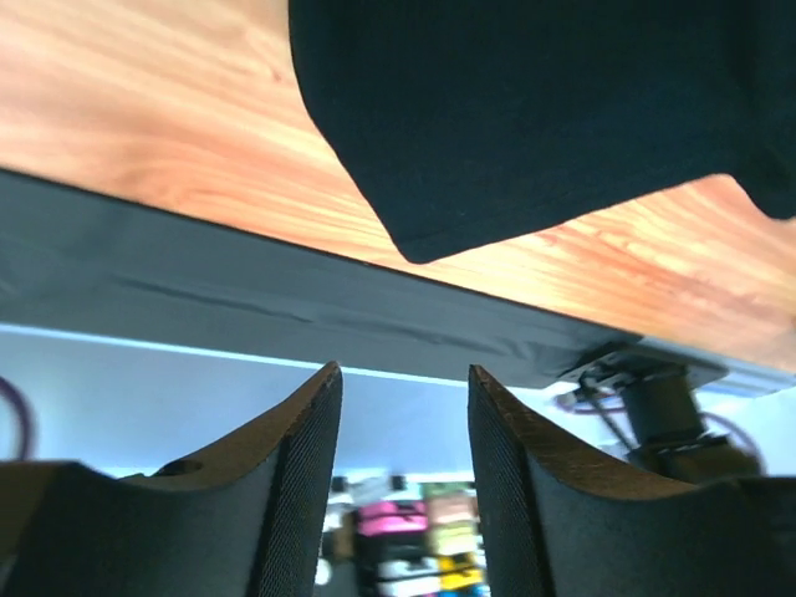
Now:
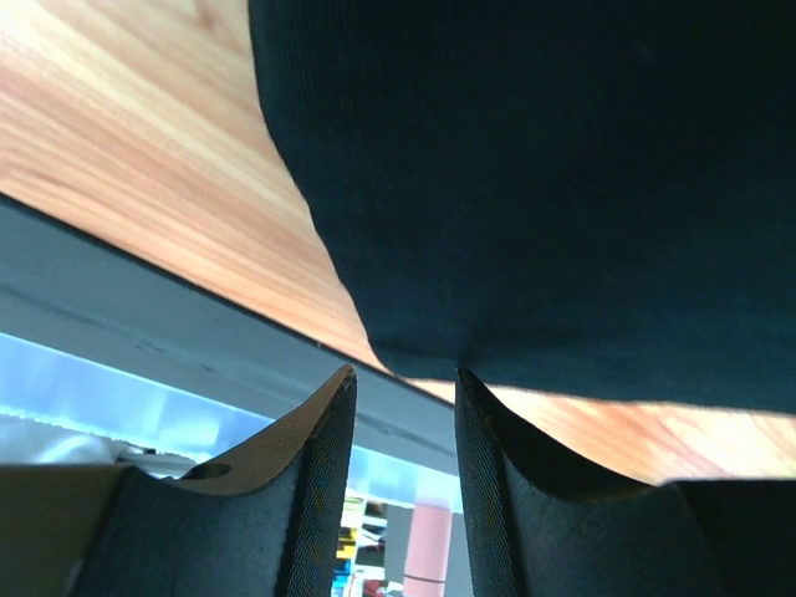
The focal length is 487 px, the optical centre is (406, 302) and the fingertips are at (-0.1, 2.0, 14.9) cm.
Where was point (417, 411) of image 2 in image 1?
[460, 310]
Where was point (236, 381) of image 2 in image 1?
[320, 328]
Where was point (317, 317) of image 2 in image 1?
[367, 239]
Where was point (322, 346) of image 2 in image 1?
[368, 264]
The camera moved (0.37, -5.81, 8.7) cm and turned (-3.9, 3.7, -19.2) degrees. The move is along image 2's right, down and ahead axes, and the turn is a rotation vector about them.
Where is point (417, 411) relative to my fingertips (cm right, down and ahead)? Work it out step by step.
Same point in image 1: (460, 310)
Lens distortion: small
Corrected for the turn = (460, 310) rotated by (3.9, -3.7, 19.2) degrees = (429, 290)
Parallax in y = 290 - 411 = -121 px
Pixels from centre = 290 - 302 = -12 px
Depth = (focal length · move down - pixels from centre · move ahead) / parallax = (487 · (-5.81) - (-12) · 8.7) / (-121) = (-2829.47 - (-104.4)) / (-121) = -2725.07 / (-121) = 22.5 cm
Right of the camera = (x - centre x) · depth / focal length = (417 - 406) · 22.5 / 487 = 0.5 cm
Down from the camera = (y - centre y) · depth / focal length = (411 - 302) · 22.5 / 487 = 5.0 cm
Offset = (right, down, depth) - fingertips = (0.5, 5.0, 22.5) - (-0.1, 2.0, 14.9) = (0.6, 3.0, 7.6) cm
Between the fingers? no
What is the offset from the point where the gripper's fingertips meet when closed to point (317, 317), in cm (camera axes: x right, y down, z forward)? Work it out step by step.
Same point in image 1: (367, 239)
Lens distortion: small
Corrected for the turn = (367, 239) rotated by (3.9, -3.7, 19.2) degrees = (364, 190)
Parallax in y = 190 - 317 = -127 px
Pixels from centre = 190 - 302 = -112 px
Depth = (focal length · move down - pixels from centre · move ahead) / parallax = (487 · (-5.81) - (-112) · 8.7) / (-127) = (-2829.47 - (-974.4)) / (-127) = -1855.07 / (-127) = 14.6 cm
Right of the camera = (x - centre x) · depth / focal length = (317 - 406) · 14.6 / 487 = -2.7 cm
Down from the camera = (y - centre y) · depth / focal length = (317 - 302) · 14.6 / 487 = 0.4 cm
Offset = (right, down, depth) - fingertips = (-2.7, 0.4, 14.6) - (-0.1, 2.0, 14.9) = (-2.6, -1.6, -0.3) cm
Between the fingers? maybe
